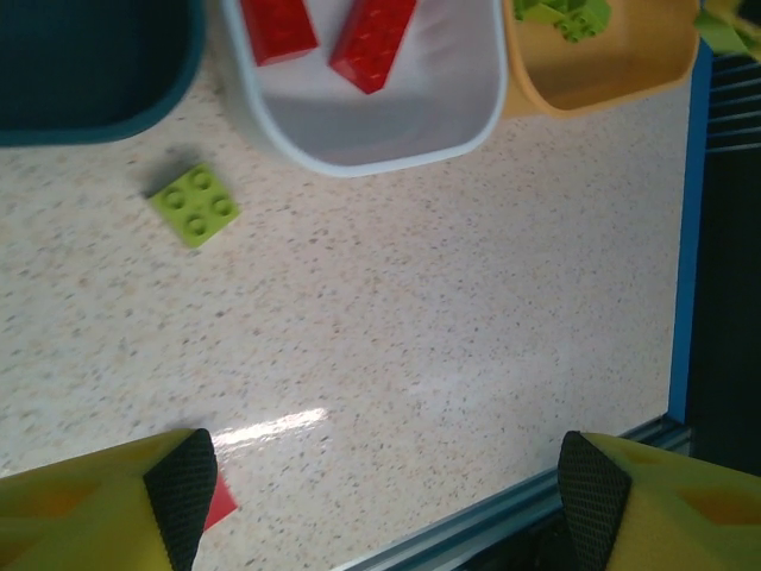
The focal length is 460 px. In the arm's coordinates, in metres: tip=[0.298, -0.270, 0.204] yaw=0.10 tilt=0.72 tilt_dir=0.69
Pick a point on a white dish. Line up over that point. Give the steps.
White dish: pixel (392, 125)
Spot straight below the gripper: (179, 320)
Error right in the picture: about 0.135 m
Error up in the picture: about 0.118 m
Picture right, in the arm's axes = (cos(yaw), sin(yaw)) = (cos(0.10), sin(0.10)) = (0.995, 0.100)
Picture up, in the arm's axes = (-sin(yaw), cos(yaw)) = (-0.100, 0.995)
Move = error right * picture right + error up * picture up = 0.135 * (0.995, 0.100) + 0.118 * (-0.100, 0.995) = (0.123, 0.131) m
Target = tip + move = (0.298, -0.270) + (0.123, 0.131) = (0.421, -0.139) m
Length of the move = sqrt(0.123^2 + 0.131^2) = 0.180 m
Lined up already (within 0.02 m)? 0.180 >= 0.02, so no
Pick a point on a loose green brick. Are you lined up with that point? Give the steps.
Loose green brick: pixel (194, 205)
Spot straight below the gripper: (179, 320)
Error right in the picture: about 0.005 m
Error up in the picture: about 0.060 m
Picture right, in the arm's axes = (cos(yaw), sin(yaw)) = (cos(0.10), sin(0.10)) = (0.995, 0.100)
Picture up, in the arm's axes = (-sin(yaw), cos(yaw)) = (-0.100, 0.995)
Move = error right * picture right + error up * picture up = 0.005 * (0.995, 0.100) + 0.060 * (-0.100, 0.995) = (-0.001, 0.060) m
Target = tip + move = (0.298, -0.270) + (-0.001, 0.060) = (0.297, -0.210) m
Length of the move = sqrt((-0.001)^2 + 0.060^2) = 0.060 m
Lined up (within 0.02 m)? 0.060 >= 0.02, so no
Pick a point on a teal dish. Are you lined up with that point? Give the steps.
Teal dish: pixel (83, 60)
Spot straight below the gripper: (179, 320)
Error right in the picture: about -0.038 m
Error up in the picture: about 0.124 m
Picture right, in the arm's axes = (cos(yaw), sin(yaw)) = (cos(0.10), sin(0.10)) = (0.995, 0.100)
Picture up, in the arm's axes = (-sin(yaw), cos(yaw)) = (-0.100, 0.995)
Move = error right * picture right + error up * picture up = -0.038 * (0.995, 0.100) + 0.124 * (-0.100, 0.995) = (-0.050, 0.120) m
Target = tip + move = (0.298, -0.270) + (-0.050, 0.120) = (0.248, -0.150) m
Length of the move = sqrt((-0.050)^2 + 0.120^2) = 0.130 m
Lined up (within 0.02 m)? 0.130 >= 0.02, so no
